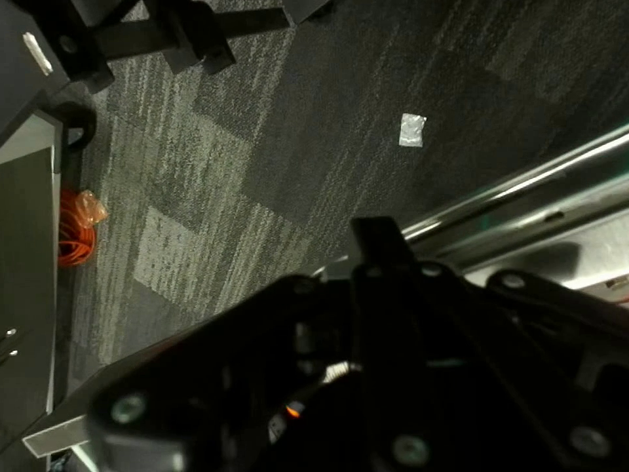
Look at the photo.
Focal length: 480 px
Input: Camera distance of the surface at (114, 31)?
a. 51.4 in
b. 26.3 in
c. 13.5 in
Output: c. 13.5 in
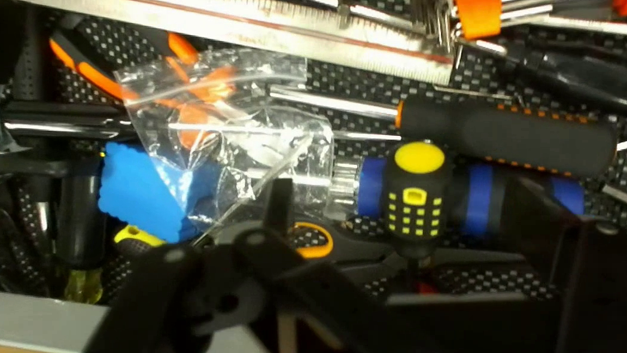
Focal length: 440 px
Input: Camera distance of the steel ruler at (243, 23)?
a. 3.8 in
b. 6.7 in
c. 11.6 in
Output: c. 11.6 in
